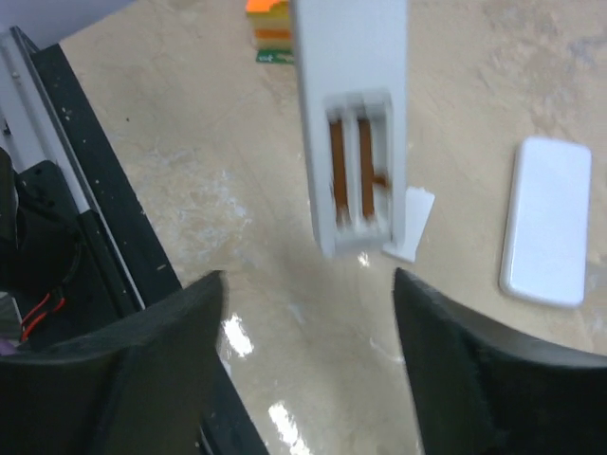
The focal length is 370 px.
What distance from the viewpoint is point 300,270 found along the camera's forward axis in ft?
0.985

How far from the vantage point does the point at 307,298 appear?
11.52 inches

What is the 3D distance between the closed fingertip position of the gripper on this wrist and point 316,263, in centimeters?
15.2

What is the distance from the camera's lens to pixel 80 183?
34.8 cm

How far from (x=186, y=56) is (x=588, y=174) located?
386mm

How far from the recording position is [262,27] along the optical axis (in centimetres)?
35.2

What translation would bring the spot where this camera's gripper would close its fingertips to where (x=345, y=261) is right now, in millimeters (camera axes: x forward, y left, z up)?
(150, -29, -4)

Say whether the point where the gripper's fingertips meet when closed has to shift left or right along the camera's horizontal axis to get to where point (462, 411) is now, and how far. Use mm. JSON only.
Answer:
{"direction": "right", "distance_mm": 34}

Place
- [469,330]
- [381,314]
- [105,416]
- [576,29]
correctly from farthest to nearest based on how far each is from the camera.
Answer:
[576,29], [381,314], [469,330], [105,416]

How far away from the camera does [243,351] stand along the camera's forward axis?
284 mm

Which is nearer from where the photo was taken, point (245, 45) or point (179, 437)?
point (179, 437)

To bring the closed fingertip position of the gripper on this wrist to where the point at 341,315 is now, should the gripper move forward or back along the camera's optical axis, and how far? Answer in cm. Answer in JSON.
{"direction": "forward", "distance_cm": 13.6}

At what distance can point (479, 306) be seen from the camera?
27.8cm

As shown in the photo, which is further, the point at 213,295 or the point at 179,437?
the point at 213,295

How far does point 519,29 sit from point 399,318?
14.25 inches

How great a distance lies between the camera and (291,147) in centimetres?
33.9

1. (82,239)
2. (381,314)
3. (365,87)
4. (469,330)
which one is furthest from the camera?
(82,239)

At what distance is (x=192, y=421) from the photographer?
0.107m

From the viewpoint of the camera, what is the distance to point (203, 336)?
0.380 ft

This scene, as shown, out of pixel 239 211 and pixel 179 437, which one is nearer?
pixel 179 437

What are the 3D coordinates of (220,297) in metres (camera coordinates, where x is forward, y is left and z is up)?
(0.139, 0.034, -0.024)

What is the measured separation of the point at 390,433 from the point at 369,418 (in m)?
0.017

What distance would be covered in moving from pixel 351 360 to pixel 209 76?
303mm

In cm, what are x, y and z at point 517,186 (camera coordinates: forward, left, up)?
(29.1, -16.2, 3.7)

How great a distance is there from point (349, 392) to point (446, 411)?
0.632ft

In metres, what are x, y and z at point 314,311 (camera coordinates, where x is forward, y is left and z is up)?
(0.289, -0.003, -0.060)

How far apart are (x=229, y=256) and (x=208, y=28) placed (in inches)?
10.16
